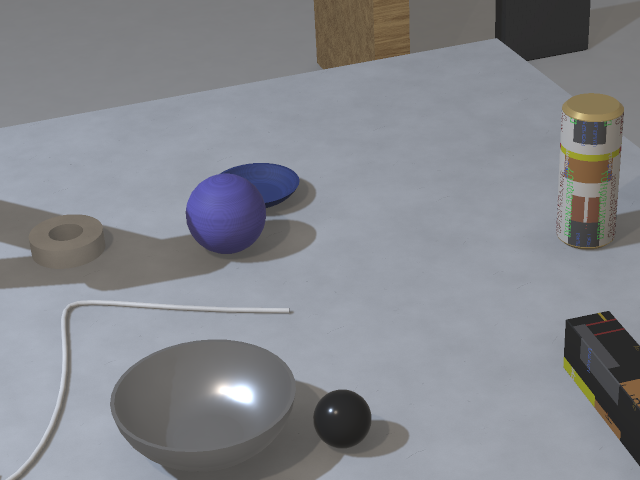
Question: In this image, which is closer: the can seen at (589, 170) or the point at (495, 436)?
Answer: point at (495, 436)

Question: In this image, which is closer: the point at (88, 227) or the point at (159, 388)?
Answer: point at (159, 388)

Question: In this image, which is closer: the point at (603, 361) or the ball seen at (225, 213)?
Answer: point at (603, 361)

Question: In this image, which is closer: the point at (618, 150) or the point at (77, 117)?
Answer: point at (618, 150)

